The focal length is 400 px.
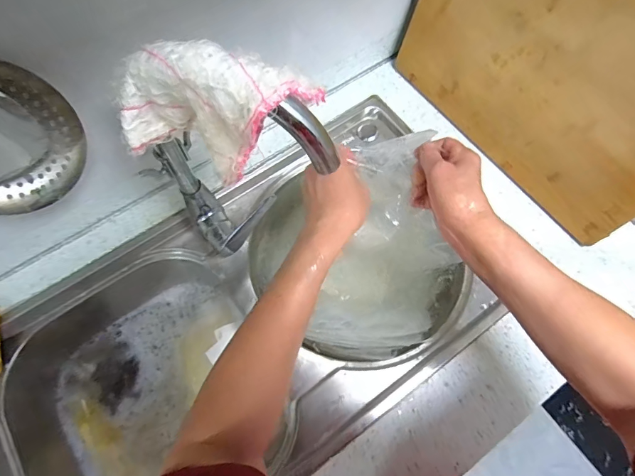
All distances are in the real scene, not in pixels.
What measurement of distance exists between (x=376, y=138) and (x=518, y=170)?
22.8 cm

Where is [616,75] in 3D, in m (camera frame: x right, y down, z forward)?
(0.343, -0.187, 0.461)

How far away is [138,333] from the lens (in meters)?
0.67

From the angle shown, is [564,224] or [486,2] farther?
[564,224]

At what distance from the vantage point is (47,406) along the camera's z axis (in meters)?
0.56

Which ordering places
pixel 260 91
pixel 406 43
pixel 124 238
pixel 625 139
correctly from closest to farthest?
pixel 260 91, pixel 625 139, pixel 124 238, pixel 406 43

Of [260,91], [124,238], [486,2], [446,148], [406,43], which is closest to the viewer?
[260,91]

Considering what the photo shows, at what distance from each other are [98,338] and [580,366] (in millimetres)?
668

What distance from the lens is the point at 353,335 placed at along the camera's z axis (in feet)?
1.93

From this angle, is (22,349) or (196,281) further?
(196,281)

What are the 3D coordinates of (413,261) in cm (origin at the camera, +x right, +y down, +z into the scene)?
(15.3, 3.8, 63.8)

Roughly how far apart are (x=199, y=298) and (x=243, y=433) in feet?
1.38

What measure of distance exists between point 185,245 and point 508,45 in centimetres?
53.7

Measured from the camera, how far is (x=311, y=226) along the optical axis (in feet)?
1.22

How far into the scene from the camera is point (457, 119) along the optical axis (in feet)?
2.14

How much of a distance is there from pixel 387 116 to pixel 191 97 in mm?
449

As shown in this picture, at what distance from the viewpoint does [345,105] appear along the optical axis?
0.69 m

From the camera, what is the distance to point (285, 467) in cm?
48.9

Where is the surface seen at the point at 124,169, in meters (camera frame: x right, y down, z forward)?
(-0.288, -0.102, 0.597)

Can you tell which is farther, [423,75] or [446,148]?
[423,75]

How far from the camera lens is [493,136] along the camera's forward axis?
619 millimetres

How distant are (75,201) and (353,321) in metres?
0.44

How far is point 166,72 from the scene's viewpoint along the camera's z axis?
28.3cm
